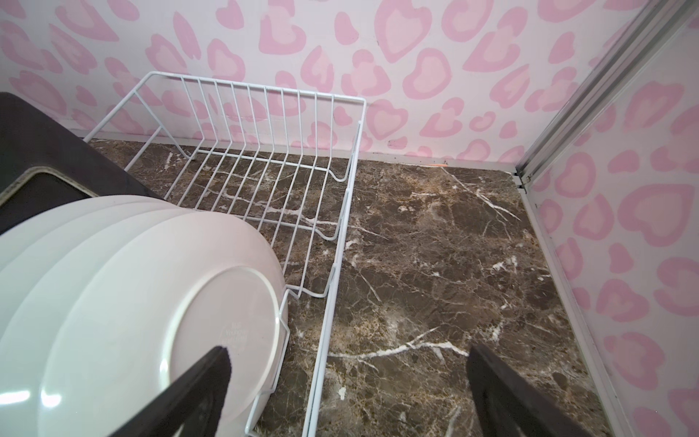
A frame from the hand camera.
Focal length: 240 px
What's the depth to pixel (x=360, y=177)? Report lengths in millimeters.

436 mm

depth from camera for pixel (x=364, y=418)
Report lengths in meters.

0.261 m

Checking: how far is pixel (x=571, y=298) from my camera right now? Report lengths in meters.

0.390 m

